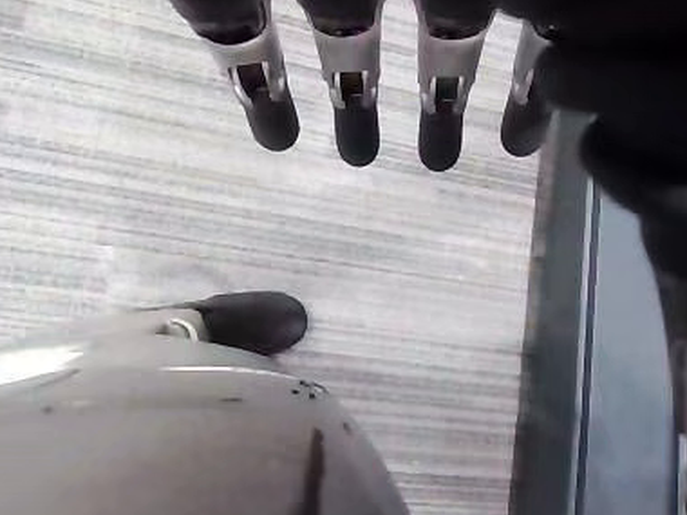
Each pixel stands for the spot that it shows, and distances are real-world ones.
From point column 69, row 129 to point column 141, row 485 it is 53.3 cm.
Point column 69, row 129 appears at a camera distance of 57.5 cm.
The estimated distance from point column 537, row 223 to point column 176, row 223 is 39.1 cm.
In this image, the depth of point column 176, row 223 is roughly 57.2 cm.
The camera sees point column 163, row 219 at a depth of 57.1 cm.
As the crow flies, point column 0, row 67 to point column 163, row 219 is 20.1 cm.
